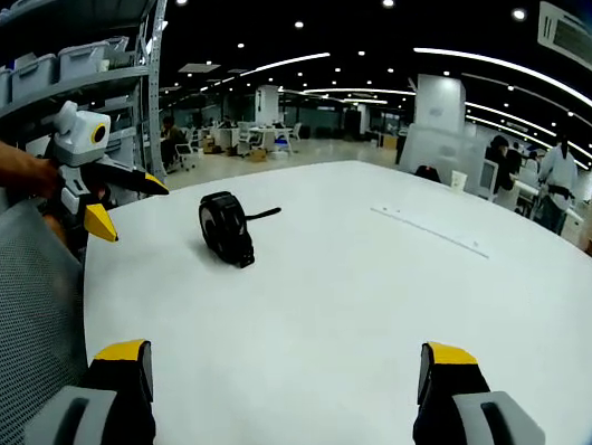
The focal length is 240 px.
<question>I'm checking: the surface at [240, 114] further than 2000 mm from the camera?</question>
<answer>Yes.</answer>
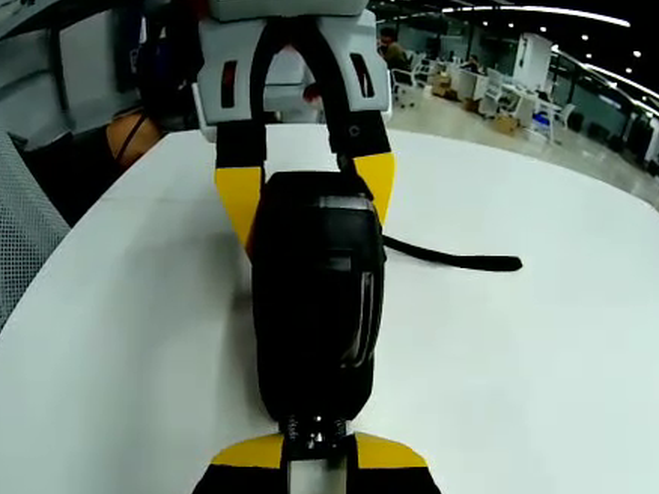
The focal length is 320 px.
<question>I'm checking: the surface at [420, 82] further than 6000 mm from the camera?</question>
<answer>No.</answer>
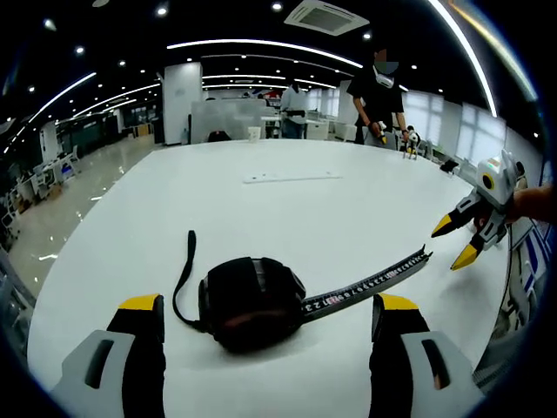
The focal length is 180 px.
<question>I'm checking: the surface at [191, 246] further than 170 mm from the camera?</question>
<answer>Yes.</answer>
